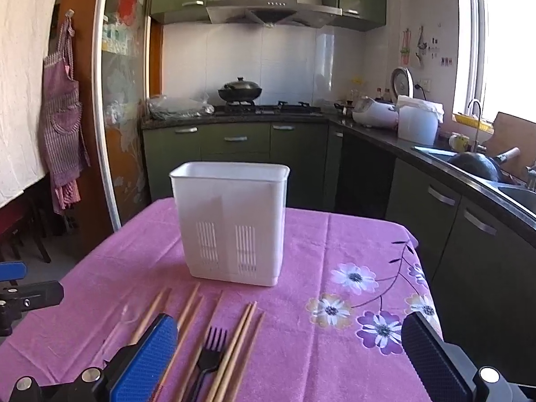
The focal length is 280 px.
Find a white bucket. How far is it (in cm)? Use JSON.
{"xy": [232, 206], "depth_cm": 31.6}
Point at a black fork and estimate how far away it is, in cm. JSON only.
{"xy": [209, 359], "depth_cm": 26.9}
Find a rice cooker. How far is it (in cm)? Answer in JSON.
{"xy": [370, 113], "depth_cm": 135.8}
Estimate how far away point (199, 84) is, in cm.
188.9
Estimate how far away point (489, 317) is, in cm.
55.3
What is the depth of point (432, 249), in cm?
82.2
